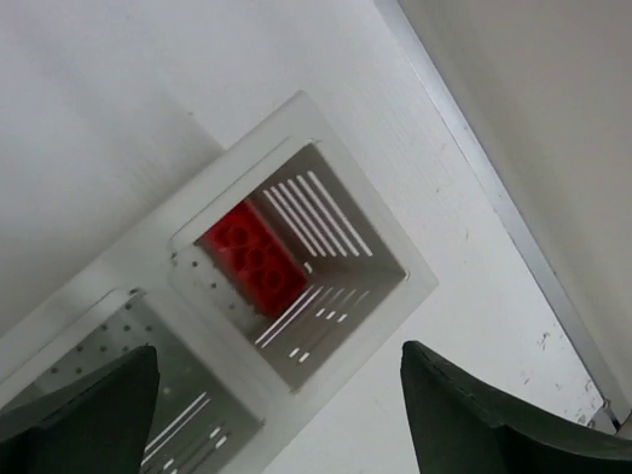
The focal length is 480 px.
- State whether the white containers at column 390, row 314 appears to the left or right of the gripper in the photo.
- Right.
- The white containers at column 390, row 314 doesn't move. Which way, right or left, does the red lego at column 257, row 256 need to travel in the image to reach it?
- Right.
